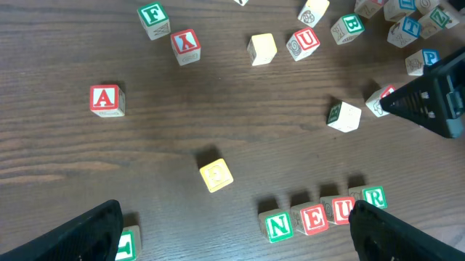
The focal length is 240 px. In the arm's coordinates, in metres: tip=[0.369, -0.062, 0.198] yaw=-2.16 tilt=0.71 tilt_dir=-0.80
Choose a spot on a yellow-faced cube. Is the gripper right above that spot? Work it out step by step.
Yellow-faced cube: at (216, 176)
Spot straight below the gripper: (203, 196)
Error right in the picture ≈ 0.013 m
Error up in the picture ≈ 0.023 m
Picture right, in the arm's axes = (cos(yaw), sin(yaw)) = (cos(-2.16), sin(-2.16)) = (-0.556, -0.831)
Picture up, in the arm's axes = (-sin(yaw), cos(yaw)) = (0.831, -0.556)
Move = error right · picture right + error up · picture up = 0.013 · (-0.556, -0.831) + 0.023 · (0.831, -0.556) = (0.012, -0.024) m
Target = tip + move = (0.369, -0.062) + (0.012, -0.024) = (0.381, -0.086) m
Distance to move = √(0.012² + (-0.024)²) = 0.027 m
Lined up (within 0.02 m)? 0.027 ≥ 0.02, so no
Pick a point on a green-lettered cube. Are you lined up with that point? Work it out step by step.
Green-lettered cube: at (273, 218)
Spot straight below the gripper: (203, 196)
Error right in the picture ≈ 0.080 m
Error up in the picture ≈ -0.024 m
Picture right, in the arm's axes = (cos(yaw), sin(yaw)) = (cos(-2.16), sin(-2.16)) = (-0.556, -0.831)
Picture up, in the arm's axes = (-sin(yaw), cos(yaw)) = (0.831, -0.556)
Move = error right · picture right + error up · picture up = 0.080 · (-0.556, -0.831) + (-0.024) · (0.831, -0.556) = (-0.064, -0.053) m
Target = tip + move = (0.369, -0.062) + (-0.064, -0.053) = (0.305, -0.115) m
Distance to move = √((-0.064)² + (-0.053)²) = 0.083 m
Lined up (within 0.02 m)? 0.083 ≥ 0.02, so no
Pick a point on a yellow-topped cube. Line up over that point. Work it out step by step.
Yellow-topped cube: at (262, 49)
Spot straight below the gripper: (203, 196)
Error right in the picture ≈ 0.067 m
Error up in the picture ≈ 0.187 m
Picture right, in the arm's axes = (cos(yaw), sin(yaw)) = (cos(-2.16), sin(-2.16)) = (-0.556, -0.831)
Picture up, in the arm's axes = (-sin(yaw), cos(yaw)) = (0.831, -0.556)
Move = error right · picture right + error up · picture up = 0.067 · (-0.556, -0.831) + 0.187 · (0.831, -0.556) = (0.118, -0.160) m
Target = tip + move = (0.369, -0.062) + (0.118, -0.160) = (0.487, -0.222) m
Distance to move = √(0.118² + (-0.160)²) = 0.199 m
Lined up before the move (within 0.02 m)? 0.199 ≥ 0.02, so no
